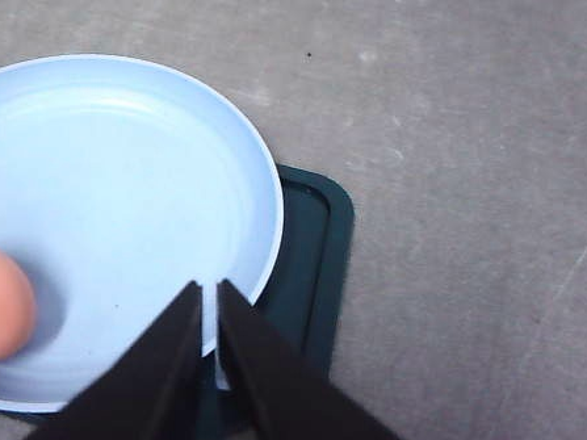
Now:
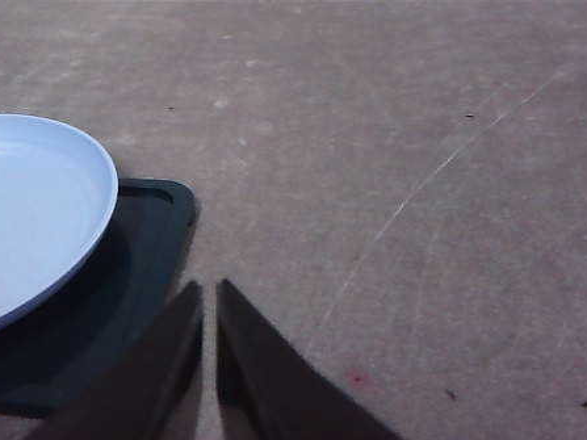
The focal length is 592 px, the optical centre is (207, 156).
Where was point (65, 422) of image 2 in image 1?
on the gripper
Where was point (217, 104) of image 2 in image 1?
[363, 57]
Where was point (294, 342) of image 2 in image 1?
[473, 427]
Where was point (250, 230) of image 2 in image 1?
[414, 258]
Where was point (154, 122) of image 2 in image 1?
[292, 74]
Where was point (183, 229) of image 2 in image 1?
[343, 250]
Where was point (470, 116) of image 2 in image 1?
out of view
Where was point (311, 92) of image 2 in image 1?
[474, 57]
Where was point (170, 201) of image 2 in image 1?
[325, 207]
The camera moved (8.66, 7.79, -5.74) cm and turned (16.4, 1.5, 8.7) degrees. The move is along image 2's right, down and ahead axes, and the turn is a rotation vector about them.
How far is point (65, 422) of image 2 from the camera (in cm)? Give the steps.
Match in image 1: it moves with the camera, so can't triangulate
Depth by eye ~ 7.2 cm
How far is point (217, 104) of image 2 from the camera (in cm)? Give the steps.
Match in image 1: (363, 57)
Lens distortion: small
With the camera's turn undone = (363, 57) rotated by (-16.4, -1.5, -8.7) degrees = (341, 206)
Shift in x = 341 - 217 = 124 px
Pixels from centre = 341 - 207 = 134 px
Depth = (focal length * move right - pixels from centre * move ahead) / shift = (592 * 8.66 - 134 * (-5.74)) / 124 = (5126.72 - (-769.16)) / 124 = 5895.88 / 124 = 47.5 cm
